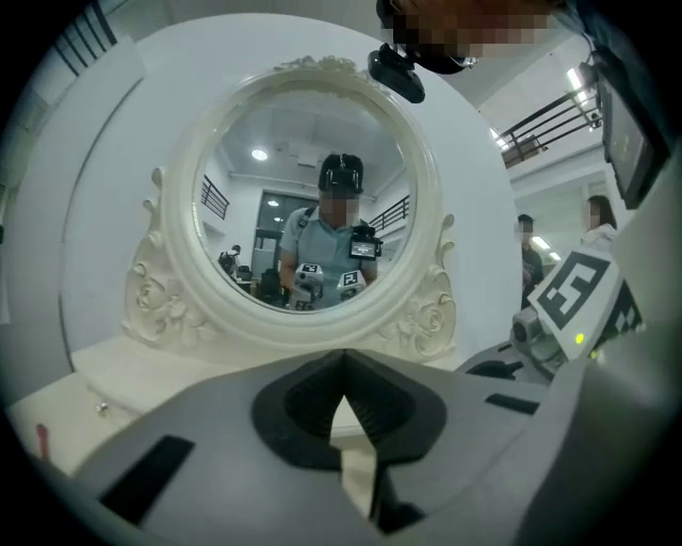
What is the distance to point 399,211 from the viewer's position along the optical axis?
29.5 cm

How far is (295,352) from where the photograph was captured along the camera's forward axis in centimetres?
23.0

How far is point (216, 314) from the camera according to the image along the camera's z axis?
7.75 inches

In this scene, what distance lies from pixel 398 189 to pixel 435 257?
15.5cm

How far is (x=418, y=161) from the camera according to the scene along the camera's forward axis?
29.4 cm

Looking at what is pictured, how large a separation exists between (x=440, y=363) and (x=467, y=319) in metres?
0.13

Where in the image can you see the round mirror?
[309, 192]

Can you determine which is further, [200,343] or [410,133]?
[410,133]

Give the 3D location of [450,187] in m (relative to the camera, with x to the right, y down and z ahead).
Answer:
(0.259, -0.203, 0.319)

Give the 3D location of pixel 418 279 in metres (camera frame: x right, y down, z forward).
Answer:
(0.130, 0.015, 0.261)

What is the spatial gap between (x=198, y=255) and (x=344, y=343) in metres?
0.26

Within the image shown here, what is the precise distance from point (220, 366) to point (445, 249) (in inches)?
16.61

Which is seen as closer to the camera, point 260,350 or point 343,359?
point 343,359

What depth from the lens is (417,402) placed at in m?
0.04

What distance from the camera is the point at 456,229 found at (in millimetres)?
318

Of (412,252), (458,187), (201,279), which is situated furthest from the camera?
(458,187)

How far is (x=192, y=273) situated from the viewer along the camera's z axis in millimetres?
186

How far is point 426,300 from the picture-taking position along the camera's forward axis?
275 mm
